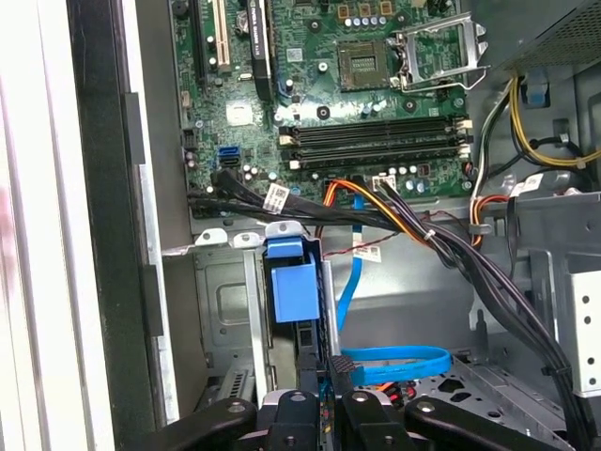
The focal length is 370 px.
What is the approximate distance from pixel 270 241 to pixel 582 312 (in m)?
0.154

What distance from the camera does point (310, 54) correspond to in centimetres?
31.7

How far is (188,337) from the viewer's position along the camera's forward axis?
0.277 m

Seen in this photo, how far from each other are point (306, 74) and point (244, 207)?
0.449 feet

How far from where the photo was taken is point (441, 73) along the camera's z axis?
1.010 feet

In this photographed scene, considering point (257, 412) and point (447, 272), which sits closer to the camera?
point (257, 412)

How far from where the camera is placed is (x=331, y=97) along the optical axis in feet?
1.042

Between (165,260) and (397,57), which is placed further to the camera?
(397,57)

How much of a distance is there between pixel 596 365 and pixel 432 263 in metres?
0.165

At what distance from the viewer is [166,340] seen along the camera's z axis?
0.166 metres

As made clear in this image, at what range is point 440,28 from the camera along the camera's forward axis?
12.53 inches

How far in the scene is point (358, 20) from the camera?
31.1cm

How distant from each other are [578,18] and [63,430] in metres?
0.348

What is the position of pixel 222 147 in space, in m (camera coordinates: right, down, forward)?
(-0.063, -0.068, 0.307)

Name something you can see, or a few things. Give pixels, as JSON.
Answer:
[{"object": "blue flat cable", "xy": [402, 372]}]

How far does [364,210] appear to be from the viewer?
0.275 m

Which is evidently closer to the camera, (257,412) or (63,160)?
(257,412)

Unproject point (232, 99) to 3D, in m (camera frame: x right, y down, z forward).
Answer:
(-0.056, -0.110, 0.314)
